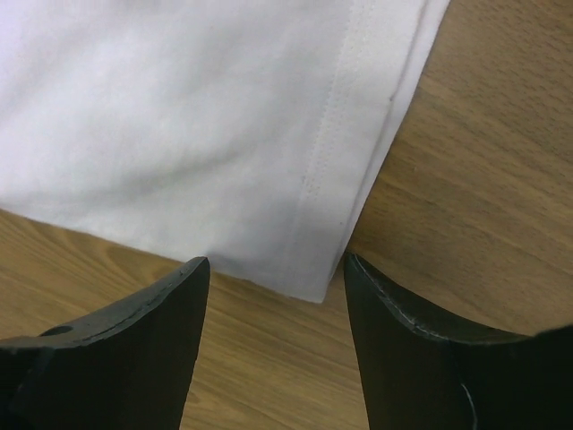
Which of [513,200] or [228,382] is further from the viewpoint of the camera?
[228,382]

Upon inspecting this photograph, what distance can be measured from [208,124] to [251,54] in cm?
2.9

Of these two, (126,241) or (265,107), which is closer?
(265,107)

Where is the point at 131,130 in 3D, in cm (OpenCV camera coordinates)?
(-6.0, -3.3, 13.4)

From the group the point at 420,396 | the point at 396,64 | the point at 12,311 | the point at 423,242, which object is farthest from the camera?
the point at 12,311

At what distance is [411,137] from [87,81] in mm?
119

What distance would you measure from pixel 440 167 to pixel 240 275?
94 millimetres

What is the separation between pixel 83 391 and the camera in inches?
2.33

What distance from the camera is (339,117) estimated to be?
12.4cm

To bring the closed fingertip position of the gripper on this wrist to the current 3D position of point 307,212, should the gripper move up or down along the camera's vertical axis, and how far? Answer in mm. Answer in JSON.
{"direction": "up", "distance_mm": 21}

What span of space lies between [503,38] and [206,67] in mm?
96

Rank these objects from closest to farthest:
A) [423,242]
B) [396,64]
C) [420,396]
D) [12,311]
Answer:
[420,396] < [396,64] < [423,242] < [12,311]

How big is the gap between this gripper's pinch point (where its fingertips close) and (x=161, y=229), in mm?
51

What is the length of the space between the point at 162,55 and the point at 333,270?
0.344 feet

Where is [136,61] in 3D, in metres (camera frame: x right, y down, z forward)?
(-0.053, -0.054, 0.122)

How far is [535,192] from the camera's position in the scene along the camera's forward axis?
0.13 meters

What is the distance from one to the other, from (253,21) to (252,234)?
0.258 feet

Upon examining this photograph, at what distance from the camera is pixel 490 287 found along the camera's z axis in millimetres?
151

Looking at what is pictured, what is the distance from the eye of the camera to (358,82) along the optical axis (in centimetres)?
11.8

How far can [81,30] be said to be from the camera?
119mm

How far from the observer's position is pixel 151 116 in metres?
0.13

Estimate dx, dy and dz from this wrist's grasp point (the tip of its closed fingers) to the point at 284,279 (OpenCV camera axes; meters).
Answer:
(0.003, 0.008, 0.006)

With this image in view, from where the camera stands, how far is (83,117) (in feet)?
0.44

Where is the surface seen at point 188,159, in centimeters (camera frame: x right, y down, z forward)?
(-3.9, -2.2, 13.7)

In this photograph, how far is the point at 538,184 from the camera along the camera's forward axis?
0.13 metres

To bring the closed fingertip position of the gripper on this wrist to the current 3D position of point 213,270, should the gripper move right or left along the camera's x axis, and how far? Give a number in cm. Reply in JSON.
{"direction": "left", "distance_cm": 2.9}

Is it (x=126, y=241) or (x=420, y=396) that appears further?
(x=126, y=241)
